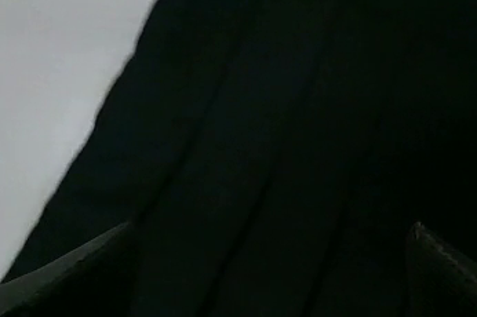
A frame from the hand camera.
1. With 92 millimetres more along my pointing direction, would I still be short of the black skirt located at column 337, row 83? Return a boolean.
True
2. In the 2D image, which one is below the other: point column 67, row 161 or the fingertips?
The fingertips
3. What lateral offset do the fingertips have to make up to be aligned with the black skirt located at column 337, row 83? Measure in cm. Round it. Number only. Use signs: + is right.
3
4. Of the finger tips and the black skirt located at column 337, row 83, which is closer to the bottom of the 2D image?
The finger tips
